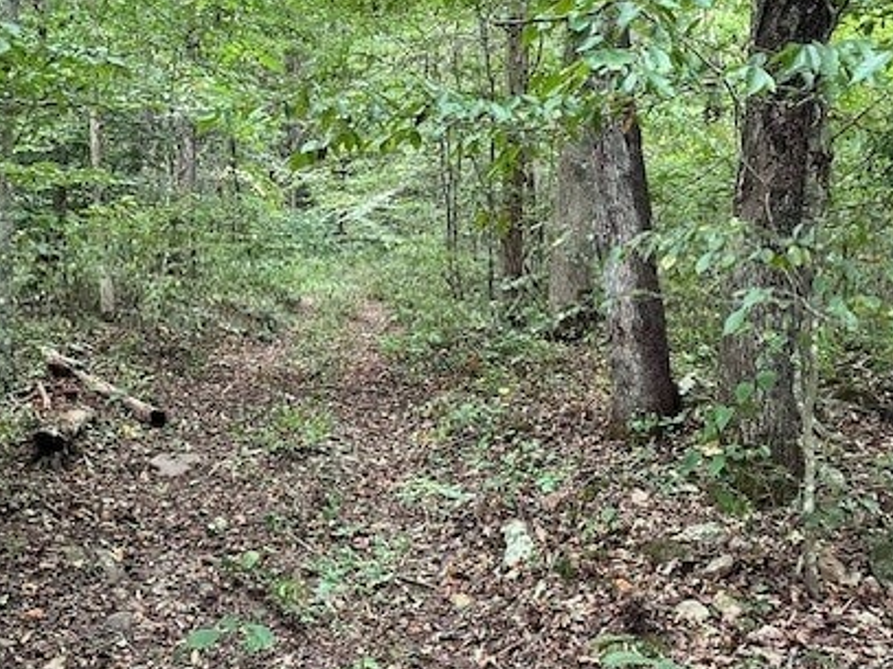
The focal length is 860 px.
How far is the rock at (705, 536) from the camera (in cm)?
500.4
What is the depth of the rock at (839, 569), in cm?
447.5
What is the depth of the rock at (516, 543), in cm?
555.1
